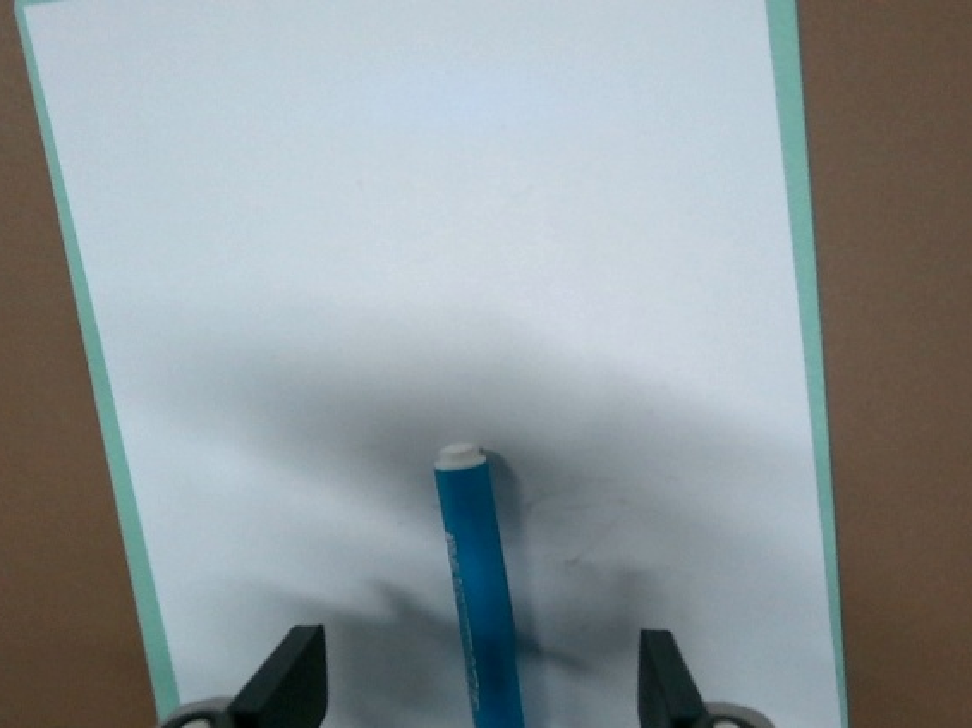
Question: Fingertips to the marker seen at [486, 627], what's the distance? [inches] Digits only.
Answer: 1.3

